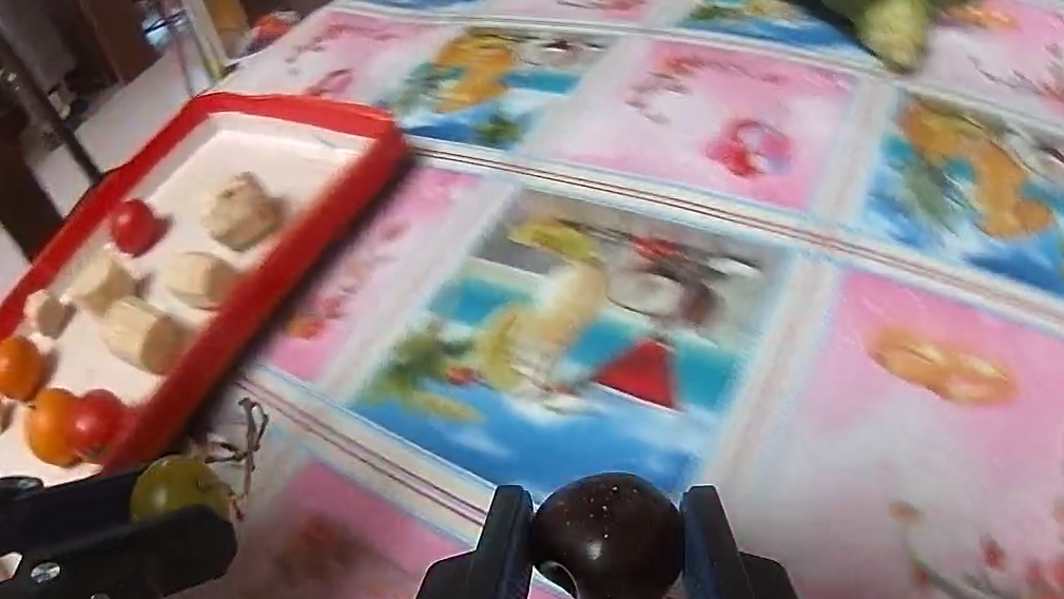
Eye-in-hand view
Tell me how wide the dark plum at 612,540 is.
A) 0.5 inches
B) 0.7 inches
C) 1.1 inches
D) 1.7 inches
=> C
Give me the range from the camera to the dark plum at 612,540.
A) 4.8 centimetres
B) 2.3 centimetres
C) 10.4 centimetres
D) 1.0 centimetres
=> C
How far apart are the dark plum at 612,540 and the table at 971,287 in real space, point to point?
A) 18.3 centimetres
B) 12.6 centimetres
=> A
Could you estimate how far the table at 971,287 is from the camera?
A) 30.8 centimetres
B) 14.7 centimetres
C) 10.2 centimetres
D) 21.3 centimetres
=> D
